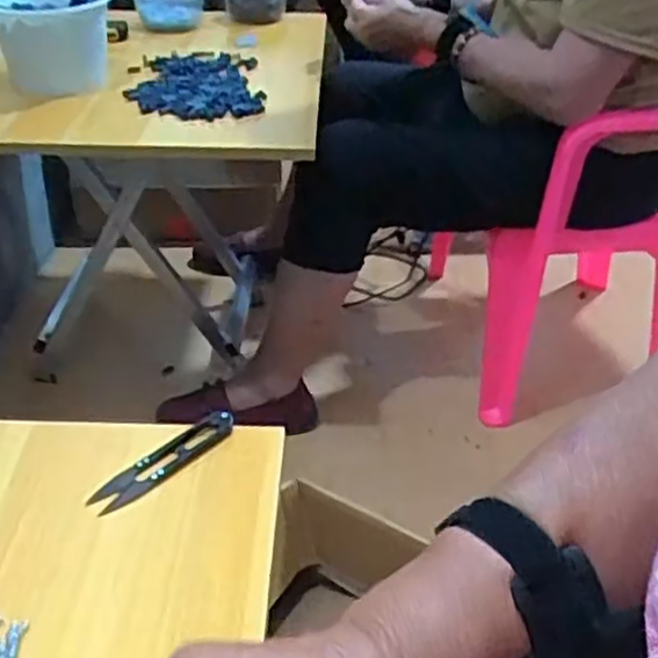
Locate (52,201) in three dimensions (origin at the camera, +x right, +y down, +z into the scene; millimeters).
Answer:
(-577, -267, 1664)

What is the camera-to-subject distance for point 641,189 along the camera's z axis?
3.702ft

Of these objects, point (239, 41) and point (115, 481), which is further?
point (239, 41)

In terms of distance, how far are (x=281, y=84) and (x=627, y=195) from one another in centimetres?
50.5

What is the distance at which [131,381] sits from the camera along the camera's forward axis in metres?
1.416

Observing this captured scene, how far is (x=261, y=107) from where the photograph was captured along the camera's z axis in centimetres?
100.9

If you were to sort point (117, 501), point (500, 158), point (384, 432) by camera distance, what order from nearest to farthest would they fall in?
point (117, 501) < point (500, 158) < point (384, 432)

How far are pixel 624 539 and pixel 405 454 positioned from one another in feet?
3.066

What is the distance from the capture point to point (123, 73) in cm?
109.2

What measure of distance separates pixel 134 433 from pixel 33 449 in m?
0.063

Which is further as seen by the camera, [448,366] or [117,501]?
[448,366]

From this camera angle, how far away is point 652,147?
108.5 cm

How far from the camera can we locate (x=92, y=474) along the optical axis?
49.6 cm

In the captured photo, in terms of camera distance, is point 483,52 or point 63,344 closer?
point 483,52

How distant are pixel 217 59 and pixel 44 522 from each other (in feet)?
2.753

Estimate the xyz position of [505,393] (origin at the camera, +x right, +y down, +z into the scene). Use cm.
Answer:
(27.8, 10.2, 126.7)

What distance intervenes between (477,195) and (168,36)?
543 millimetres

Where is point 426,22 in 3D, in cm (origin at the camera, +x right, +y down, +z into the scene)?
(13.0, -40.9, 106.8)

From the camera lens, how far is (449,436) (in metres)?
1.289

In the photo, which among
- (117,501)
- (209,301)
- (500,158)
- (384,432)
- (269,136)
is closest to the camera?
(117,501)

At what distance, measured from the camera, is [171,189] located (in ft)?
5.187

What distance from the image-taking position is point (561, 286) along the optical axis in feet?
5.220

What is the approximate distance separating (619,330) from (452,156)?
0.613 m
